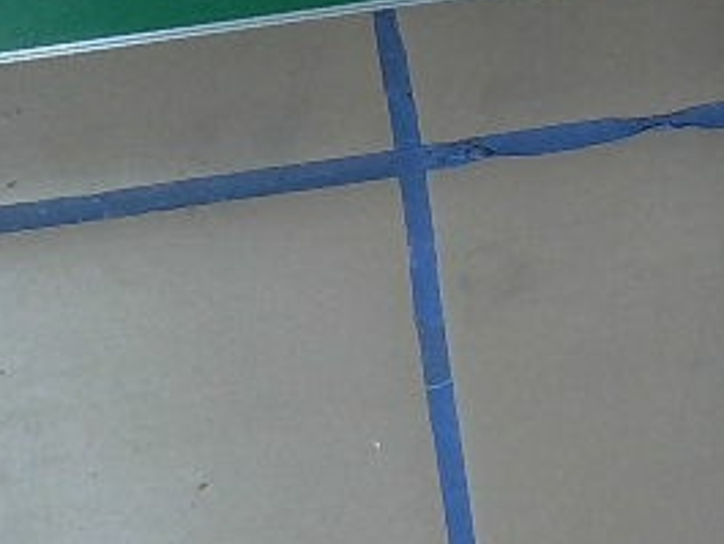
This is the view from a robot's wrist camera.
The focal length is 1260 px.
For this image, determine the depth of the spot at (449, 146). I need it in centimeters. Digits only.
46.7
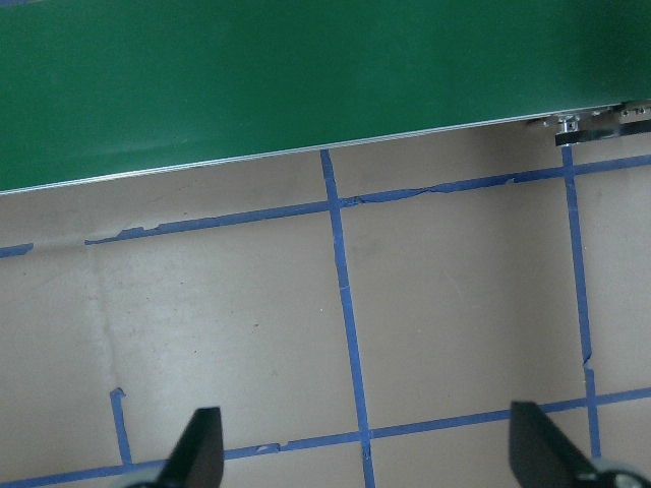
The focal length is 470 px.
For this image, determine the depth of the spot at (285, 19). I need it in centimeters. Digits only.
38.7
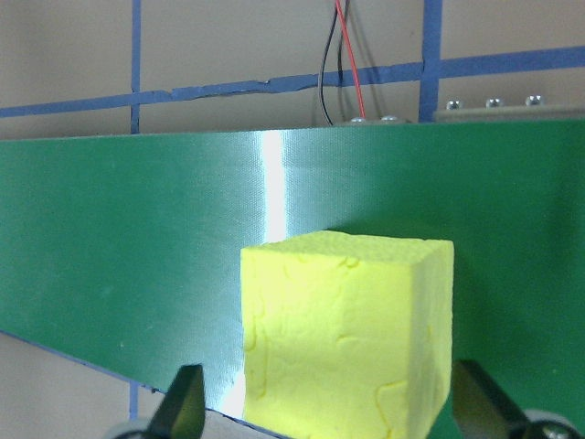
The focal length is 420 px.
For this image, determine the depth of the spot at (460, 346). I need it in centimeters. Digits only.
16.8
